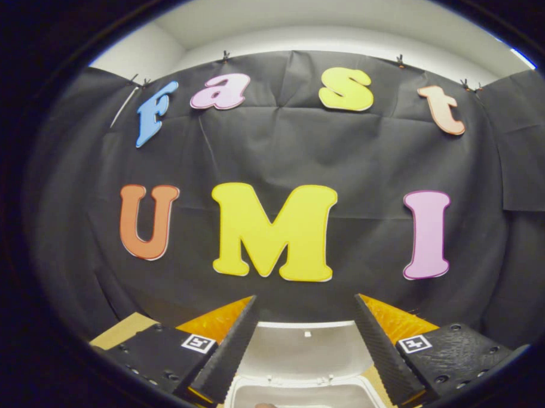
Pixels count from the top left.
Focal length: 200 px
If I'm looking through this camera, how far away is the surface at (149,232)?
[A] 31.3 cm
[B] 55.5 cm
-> B
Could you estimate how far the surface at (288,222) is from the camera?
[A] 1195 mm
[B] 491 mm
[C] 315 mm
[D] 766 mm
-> B
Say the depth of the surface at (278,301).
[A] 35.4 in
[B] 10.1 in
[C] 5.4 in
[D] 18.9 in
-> D
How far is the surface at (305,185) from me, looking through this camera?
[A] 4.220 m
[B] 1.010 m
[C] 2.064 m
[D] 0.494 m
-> D
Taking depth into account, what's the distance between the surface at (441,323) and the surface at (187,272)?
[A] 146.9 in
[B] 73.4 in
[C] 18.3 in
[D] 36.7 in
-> D
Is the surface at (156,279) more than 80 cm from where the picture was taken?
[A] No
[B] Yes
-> A
